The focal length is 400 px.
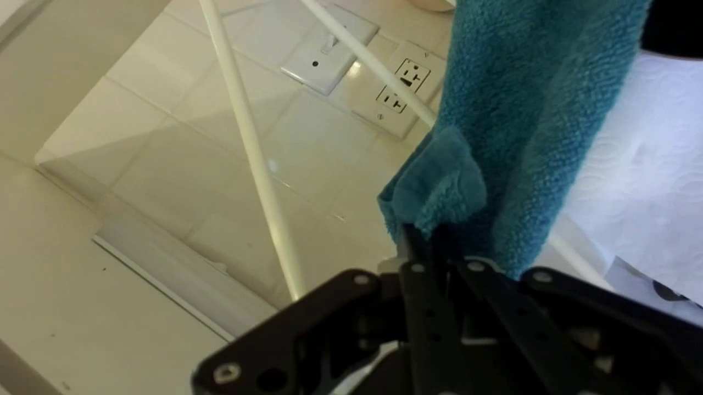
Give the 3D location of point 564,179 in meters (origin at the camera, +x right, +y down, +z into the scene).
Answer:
(0.081, -0.008, 0.154)

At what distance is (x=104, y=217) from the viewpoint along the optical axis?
0.443 meters

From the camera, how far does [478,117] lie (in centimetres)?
17.0

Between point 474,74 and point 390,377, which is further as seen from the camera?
point 474,74

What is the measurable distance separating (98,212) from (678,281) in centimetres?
54.6

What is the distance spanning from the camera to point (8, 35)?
1.738 ft

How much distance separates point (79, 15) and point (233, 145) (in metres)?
0.301

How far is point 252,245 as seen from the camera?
0.426 m

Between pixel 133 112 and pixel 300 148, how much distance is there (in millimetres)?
213

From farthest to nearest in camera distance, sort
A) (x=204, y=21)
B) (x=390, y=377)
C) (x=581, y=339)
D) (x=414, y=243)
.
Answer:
(x=204, y=21), (x=414, y=243), (x=581, y=339), (x=390, y=377)

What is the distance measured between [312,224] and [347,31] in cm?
24.8

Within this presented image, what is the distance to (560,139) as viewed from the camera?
0.152 metres

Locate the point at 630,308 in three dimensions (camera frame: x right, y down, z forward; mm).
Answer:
(72, 28, 105)

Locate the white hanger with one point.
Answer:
[252, 145]

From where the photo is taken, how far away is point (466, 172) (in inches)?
6.18

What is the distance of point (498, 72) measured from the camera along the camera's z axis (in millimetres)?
165

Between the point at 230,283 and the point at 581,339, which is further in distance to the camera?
the point at 230,283

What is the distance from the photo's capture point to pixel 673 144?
27.7cm
